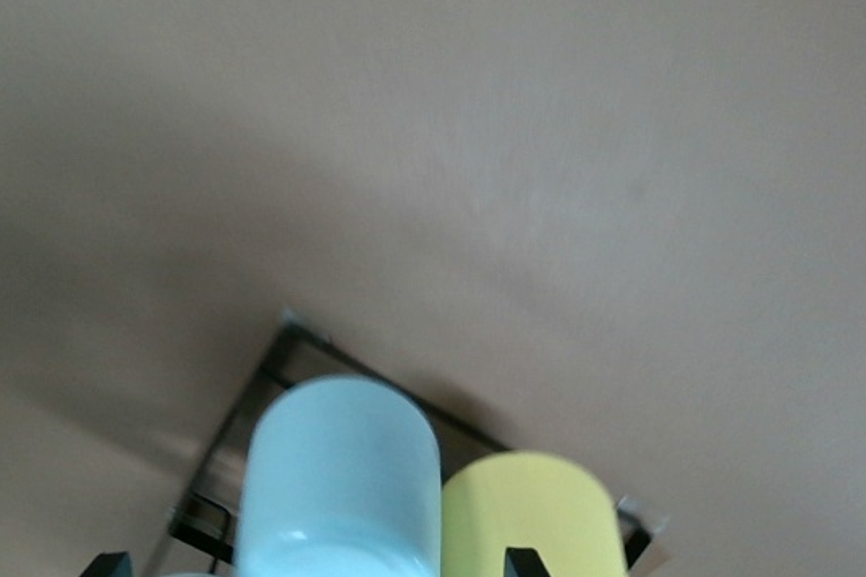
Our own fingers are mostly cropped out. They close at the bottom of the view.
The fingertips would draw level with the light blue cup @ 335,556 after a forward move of 2 cm.
